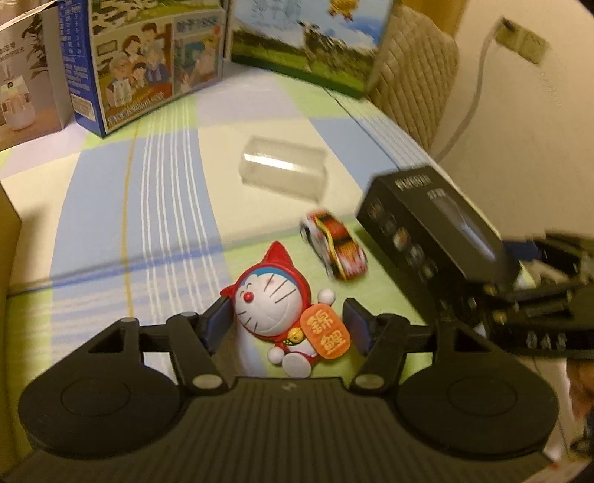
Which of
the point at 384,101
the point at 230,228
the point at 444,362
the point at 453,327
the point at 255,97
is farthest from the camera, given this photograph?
the point at 384,101

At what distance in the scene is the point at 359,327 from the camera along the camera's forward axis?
118 millimetres

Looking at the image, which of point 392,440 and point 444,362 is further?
point 444,362

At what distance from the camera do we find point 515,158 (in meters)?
0.553

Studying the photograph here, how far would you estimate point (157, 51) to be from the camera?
0.255 m

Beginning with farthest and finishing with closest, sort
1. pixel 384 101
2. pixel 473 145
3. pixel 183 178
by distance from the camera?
pixel 473 145 → pixel 384 101 → pixel 183 178

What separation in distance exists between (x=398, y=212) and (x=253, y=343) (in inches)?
5.08

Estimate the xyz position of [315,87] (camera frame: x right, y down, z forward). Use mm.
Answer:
(45, -252, 427)

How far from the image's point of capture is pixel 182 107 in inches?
12.74

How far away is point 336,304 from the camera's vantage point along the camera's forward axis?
189 millimetres

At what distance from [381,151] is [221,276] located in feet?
0.835

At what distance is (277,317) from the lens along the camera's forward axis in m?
0.134

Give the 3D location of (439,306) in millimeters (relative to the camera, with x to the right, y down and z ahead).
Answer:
(99, 48, 159)

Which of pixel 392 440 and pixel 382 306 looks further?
pixel 382 306

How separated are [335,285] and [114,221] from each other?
184 millimetres

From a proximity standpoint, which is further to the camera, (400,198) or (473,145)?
(473,145)

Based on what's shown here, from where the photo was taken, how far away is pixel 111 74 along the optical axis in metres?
0.220

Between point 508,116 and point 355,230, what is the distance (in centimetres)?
70.7

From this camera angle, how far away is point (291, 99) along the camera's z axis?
38.1 centimetres

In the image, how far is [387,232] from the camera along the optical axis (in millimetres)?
191

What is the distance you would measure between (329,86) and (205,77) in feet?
0.679

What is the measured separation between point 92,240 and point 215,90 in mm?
295

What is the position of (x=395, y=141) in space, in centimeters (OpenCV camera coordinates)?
(14.9, -13.0, 35.3)
